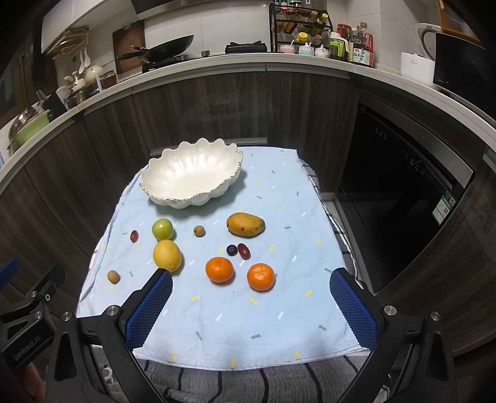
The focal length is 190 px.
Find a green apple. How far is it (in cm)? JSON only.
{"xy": [162, 230], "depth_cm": 35.9}
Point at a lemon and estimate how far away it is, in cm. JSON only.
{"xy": [167, 258], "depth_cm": 30.3}
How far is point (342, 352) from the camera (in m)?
0.203
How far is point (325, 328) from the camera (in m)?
0.240
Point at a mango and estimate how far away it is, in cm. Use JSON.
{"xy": [243, 224], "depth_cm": 36.8}
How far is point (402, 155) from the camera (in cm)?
44.0
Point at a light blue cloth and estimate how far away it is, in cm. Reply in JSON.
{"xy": [209, 325], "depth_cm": 26.0}
